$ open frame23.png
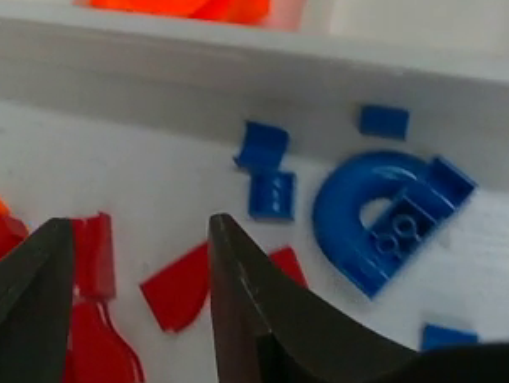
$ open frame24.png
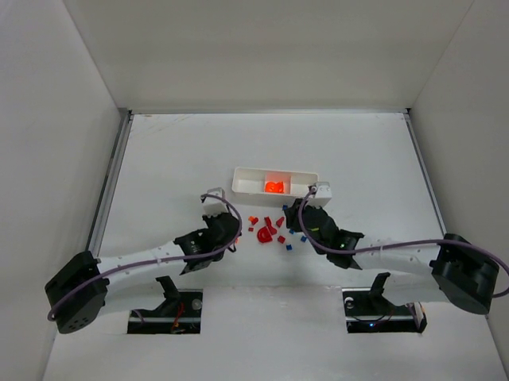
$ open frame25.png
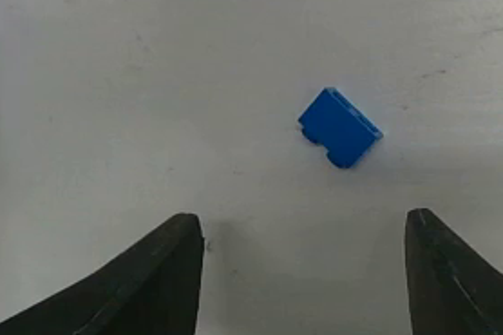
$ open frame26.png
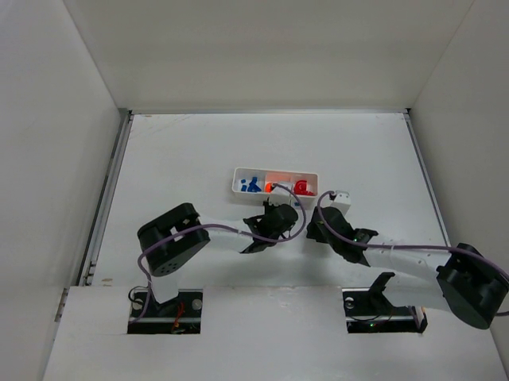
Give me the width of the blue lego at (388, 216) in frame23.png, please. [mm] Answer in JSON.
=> {"result_mm": 46}
